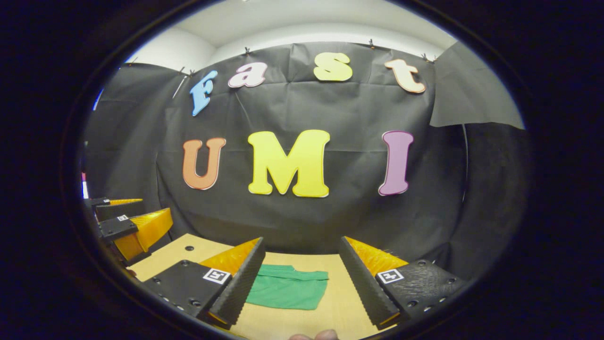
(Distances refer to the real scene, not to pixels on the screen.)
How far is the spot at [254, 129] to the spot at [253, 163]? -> 0.117 m
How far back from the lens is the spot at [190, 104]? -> 0.431 m
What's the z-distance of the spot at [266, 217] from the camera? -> 0.462 m
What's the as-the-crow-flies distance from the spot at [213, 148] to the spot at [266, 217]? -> 0.320 m
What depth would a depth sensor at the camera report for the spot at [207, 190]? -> 0.472 m
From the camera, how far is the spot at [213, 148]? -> 0.446 m
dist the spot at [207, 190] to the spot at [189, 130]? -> 0.279 m
